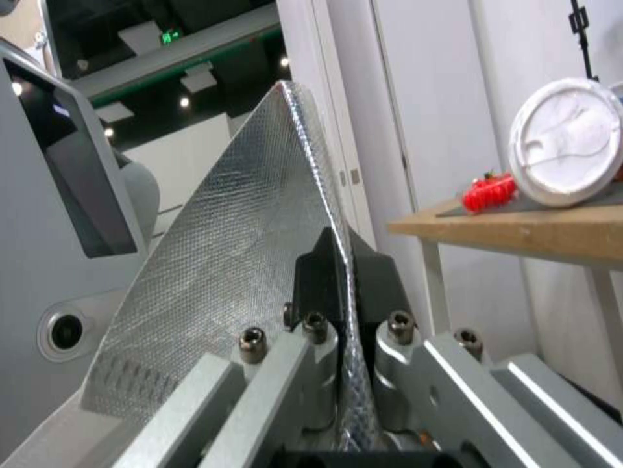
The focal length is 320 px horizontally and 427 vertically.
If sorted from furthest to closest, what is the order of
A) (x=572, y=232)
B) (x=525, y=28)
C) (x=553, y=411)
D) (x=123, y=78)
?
1. (x=123, y=78)
2. (x=525, y=28)
3. (x=572, y=232)
4. (x=553, y=411)

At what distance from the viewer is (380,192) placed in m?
1.322

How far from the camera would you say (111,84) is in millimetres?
3496

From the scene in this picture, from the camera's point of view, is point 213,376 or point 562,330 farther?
point 562,330

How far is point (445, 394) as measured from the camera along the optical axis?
0.074 m

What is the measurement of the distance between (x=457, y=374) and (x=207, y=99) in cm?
514.6

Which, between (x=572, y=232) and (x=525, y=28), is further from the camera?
(x=525, y=28)

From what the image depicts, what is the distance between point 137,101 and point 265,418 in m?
5.136

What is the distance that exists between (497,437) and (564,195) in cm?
27.7

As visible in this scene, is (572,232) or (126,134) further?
(126,134)

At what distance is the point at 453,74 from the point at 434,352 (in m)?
1.428

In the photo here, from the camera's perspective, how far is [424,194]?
4.266 ft

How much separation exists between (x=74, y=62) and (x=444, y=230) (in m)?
4.277

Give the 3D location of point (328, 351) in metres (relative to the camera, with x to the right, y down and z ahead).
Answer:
(0.004, 0.025, 0.090)

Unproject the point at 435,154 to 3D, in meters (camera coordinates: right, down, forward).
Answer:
(0.504, -0.252, 1.296)

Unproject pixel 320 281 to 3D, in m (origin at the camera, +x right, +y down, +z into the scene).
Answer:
(0.003, 0.012, 0.110)

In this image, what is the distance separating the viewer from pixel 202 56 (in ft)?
11.865

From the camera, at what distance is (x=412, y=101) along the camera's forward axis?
1.282 m

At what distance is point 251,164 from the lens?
0.155 m

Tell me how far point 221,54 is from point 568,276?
12.392ft

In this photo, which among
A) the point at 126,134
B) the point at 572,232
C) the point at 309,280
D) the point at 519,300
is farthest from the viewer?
the point at 126,134

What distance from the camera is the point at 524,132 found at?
0.924ft

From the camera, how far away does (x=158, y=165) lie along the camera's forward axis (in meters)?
3.082
